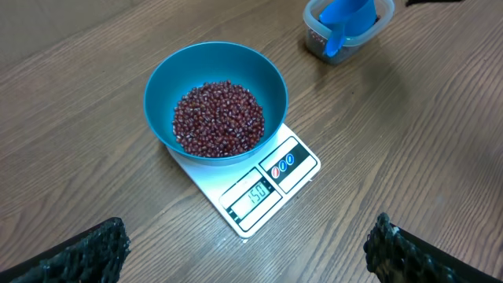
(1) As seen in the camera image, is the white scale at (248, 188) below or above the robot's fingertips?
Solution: above
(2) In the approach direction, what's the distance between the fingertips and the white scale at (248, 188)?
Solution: about 204 mm
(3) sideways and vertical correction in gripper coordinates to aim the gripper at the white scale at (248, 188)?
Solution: 5 mm left; 130 mm down
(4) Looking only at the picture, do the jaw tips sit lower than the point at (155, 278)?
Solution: no
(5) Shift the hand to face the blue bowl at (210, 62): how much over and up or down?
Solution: 59 mm left; 16 mm up
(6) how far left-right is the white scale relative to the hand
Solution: 5 mm left
